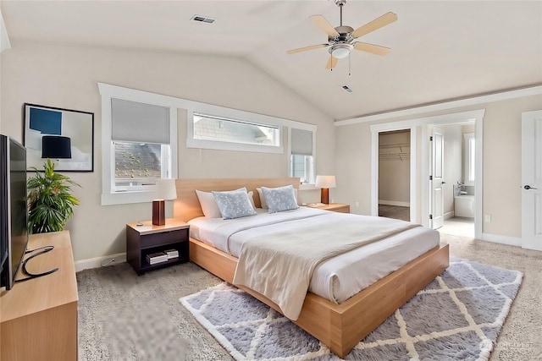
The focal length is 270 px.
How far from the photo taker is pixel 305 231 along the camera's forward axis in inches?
107

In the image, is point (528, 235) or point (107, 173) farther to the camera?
point (528, 235)

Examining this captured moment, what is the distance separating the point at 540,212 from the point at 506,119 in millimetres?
1461

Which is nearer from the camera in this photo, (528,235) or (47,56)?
(47,56)

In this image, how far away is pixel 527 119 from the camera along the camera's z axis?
13.1ft

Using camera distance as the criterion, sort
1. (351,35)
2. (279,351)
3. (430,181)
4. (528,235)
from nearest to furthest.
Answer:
(279,351), (351,35), (528,235), (430,181)

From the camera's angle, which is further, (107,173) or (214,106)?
(214,106)

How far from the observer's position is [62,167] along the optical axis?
2949mm

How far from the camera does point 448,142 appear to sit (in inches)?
250

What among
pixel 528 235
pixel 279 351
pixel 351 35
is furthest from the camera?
pixel 528 235

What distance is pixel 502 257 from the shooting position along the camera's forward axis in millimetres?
3605

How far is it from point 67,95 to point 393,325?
387cm

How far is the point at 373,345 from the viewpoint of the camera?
1821mm

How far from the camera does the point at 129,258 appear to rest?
3.23m

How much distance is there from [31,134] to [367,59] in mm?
4291

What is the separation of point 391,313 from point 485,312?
79cm

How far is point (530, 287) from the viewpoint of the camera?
2693 mm

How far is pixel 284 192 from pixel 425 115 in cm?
313

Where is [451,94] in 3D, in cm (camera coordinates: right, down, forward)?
(302, -144, 455)

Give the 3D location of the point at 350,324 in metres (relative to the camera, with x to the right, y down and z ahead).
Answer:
(0.50, 0.92, 1.74)

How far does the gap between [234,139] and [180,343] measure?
3.27 m

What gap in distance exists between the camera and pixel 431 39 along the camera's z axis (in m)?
3.43

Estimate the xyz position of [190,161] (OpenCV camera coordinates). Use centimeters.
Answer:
(-118, -27, 397)
